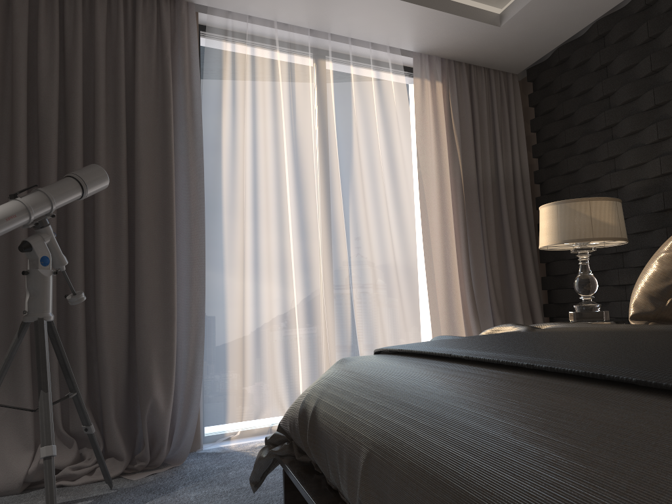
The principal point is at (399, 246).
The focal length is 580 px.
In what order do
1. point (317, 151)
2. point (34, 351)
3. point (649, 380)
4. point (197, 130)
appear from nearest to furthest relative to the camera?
1. point (649, 380)
2. point (34, 351)
3. point (197, 130)
4. point (317, 151)

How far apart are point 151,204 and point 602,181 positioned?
105 inches

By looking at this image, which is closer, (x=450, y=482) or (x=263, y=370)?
(x=450, y=482)

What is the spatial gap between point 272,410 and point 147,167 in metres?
1.50

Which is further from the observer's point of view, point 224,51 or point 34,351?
point 224,51

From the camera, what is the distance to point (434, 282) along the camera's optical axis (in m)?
3.95

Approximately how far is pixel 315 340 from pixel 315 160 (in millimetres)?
1131

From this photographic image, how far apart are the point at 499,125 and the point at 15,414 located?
11.3 ft

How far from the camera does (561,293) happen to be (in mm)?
4054

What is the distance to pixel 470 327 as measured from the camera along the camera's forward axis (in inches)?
156

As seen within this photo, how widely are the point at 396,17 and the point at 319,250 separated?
1512mm

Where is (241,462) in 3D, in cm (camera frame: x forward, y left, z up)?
(283, 78, -106)

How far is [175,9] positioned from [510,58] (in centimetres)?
230

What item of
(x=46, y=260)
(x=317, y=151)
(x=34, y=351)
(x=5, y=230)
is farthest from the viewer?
(x=317, y=151)

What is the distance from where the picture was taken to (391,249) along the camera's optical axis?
380 cm

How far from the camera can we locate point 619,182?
3536 mm

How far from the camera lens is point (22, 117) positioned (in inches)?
108

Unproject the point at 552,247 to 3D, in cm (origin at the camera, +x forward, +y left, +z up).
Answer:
(333, -88, 0)

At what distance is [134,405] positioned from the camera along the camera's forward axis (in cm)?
289

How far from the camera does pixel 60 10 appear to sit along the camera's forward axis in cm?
299

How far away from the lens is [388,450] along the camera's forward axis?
1.09 m

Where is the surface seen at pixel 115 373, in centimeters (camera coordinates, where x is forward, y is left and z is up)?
(276, 136, -61)

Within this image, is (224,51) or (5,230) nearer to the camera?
(5,230)
